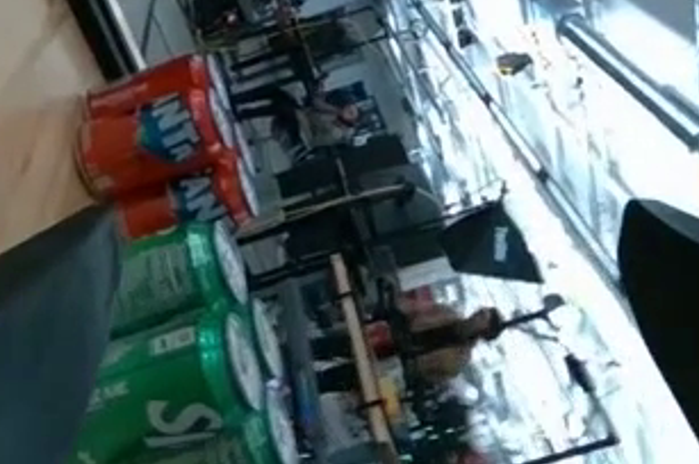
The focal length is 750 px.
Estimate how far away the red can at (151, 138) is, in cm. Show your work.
Actual size ≈ 7.3 cm
Endpoints: (141, 105), (165, 180)
Size in the image = √((165 - 141)² + (180 - 105)²) = 79 px
Depth = focal length · actual size / size in the image = 750 · 7.3 / 79 = 69.3 cm
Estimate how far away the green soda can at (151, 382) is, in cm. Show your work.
Actual size ≈ 6.6 cm
Endpoints: (137, 335), (170, 448)
Size in the image = √((170 - 137)² + (448 - 335)²) = 118 px
Depth = focal length · actual size / size in the image = 750 · 6.6 / 118 = 41.9 cm
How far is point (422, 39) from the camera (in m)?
5.082
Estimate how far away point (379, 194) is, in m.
3.698
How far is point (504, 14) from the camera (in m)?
5.237
